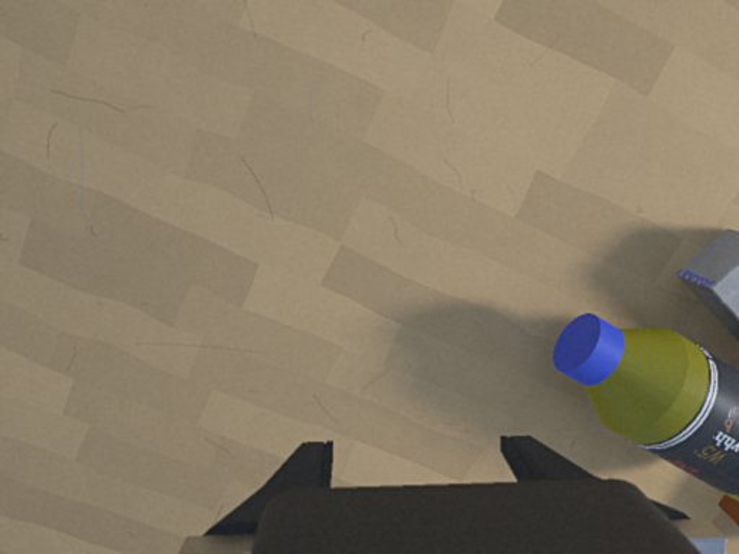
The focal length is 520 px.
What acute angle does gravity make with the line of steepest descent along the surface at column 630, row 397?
54 degrees
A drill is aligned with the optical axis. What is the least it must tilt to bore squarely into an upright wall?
75 degrees
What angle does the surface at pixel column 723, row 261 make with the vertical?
0 degrees
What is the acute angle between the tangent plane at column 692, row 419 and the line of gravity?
89 degrees
